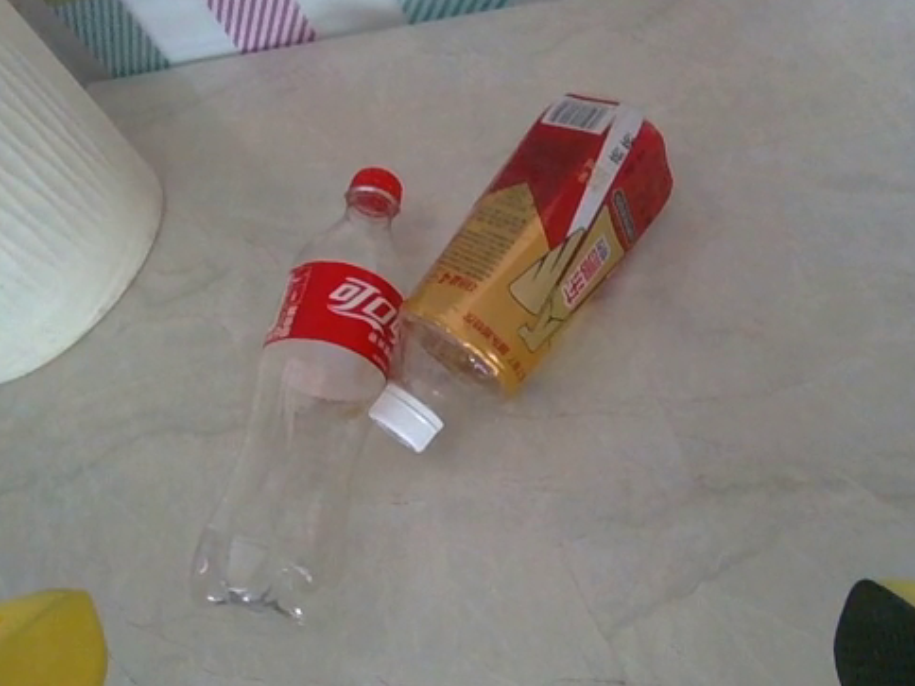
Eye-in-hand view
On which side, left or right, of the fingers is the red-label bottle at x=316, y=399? left
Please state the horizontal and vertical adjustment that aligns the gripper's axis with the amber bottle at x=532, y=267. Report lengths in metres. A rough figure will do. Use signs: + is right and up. [0.03, -0.04]
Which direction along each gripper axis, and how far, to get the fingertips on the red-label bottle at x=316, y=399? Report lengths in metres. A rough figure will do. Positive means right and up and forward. [-0.07, -0.10, 0.22]
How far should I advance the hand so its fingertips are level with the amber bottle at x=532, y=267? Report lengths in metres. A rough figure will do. 0.23
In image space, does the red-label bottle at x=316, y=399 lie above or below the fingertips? above
